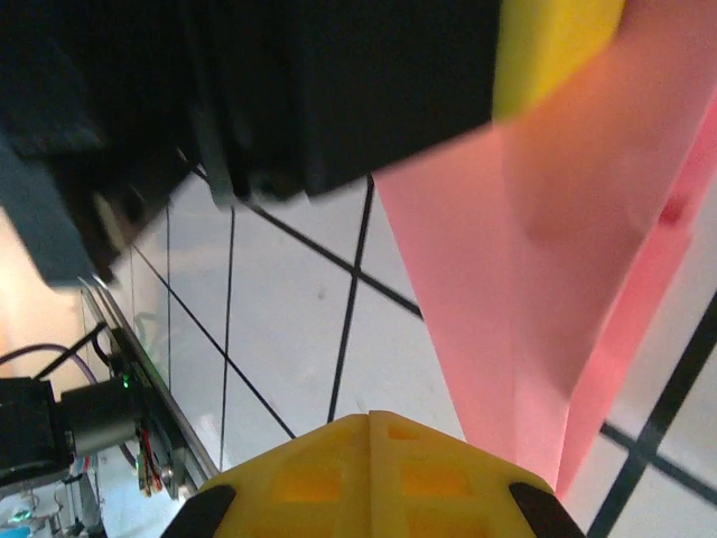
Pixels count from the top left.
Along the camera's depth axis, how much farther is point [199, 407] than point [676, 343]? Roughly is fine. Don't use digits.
Twenty-three centimetres

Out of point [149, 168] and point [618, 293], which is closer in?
Point [149, 168]

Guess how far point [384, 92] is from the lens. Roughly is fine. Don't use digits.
Seven centimetres

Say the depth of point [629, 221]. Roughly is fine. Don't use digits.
Nine centimetres

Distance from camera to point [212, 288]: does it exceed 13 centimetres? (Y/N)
Y

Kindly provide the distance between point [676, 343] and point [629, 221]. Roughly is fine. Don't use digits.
Three centimetres

